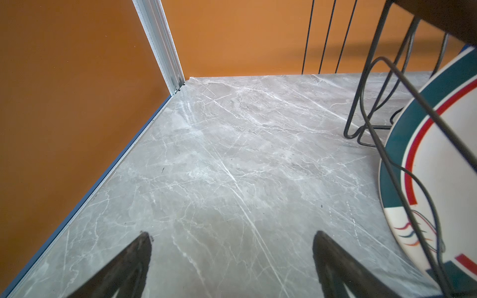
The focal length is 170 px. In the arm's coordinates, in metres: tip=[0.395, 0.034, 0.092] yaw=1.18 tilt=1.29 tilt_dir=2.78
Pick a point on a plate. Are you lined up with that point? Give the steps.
Plate: pixel (419, 148)
Spot straight below the gripper: (240, 276)
Gap right in the image: about 0.176 m
Gap up in the image: about 0.076 m
Image right, in the arm's axes = (cos(yaw), sin(yaw)) = (cos(1.18), sin(1.18)) = (0.381, 0.925)
Image up, in the arm's axes = (-sin(yaw), cos(yaw)) = (-0.925, 0.381)
Move = gap right * image right + gap up * image up = 0.176 * (0.381, 0.925) + 0.076 * (-0.925, 0.381) = (-0.003, 0.192) m
Target = tip + move = (0.395, 0.034) + (-0.003, 0.192) = (0.392, 0.226) m
Length of the move = sqrt((-0.003)^2 + 0.192^2) = 0.192 m
Lined up (within 0.02 m)? 0.192 >= 0.02, so no
